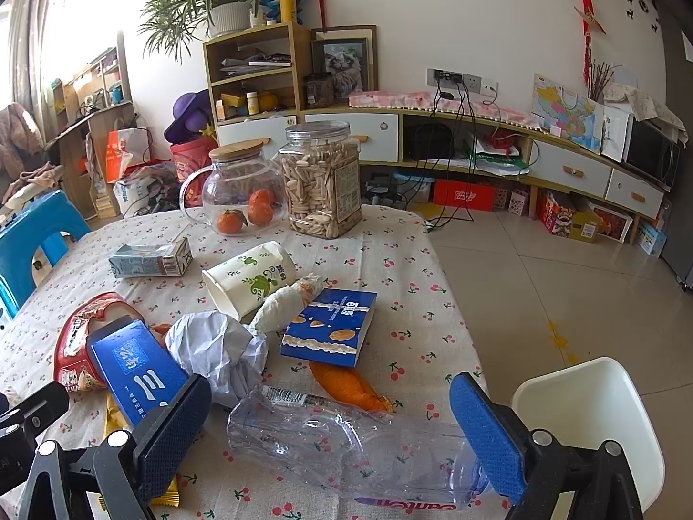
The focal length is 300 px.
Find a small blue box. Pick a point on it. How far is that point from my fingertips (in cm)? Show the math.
Where the fingertips would meet: pixel (334, 376), depth ≈ 12.9 cm
Small blue box: pixel (330, 329), depth ≈ 22.0 cm
Forward = object depth − fingertip depth = 22.0 − 12.9 = 9.1 cm
Right of the fingertips ≈ -0.2 cm
Down from the fingertips ≈ -1.1 cm
Distance = √(forward² + right² + down²) = √(9.1² + (-0.2)² + (-1.1)²) = 9.2 cm
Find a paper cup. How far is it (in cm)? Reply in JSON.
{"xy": [245, 279], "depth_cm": 26.5}
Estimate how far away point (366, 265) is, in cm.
34.4
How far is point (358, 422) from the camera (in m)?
0.166
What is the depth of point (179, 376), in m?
0.186
